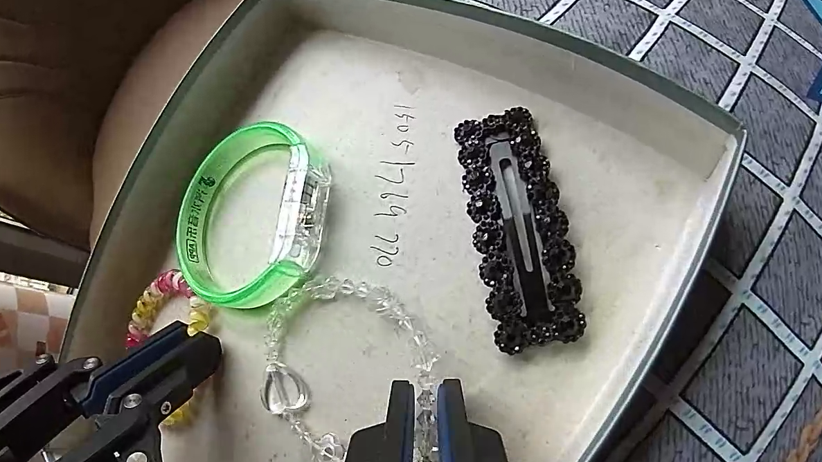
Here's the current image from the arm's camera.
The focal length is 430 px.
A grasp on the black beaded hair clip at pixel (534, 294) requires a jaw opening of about 3 cm.
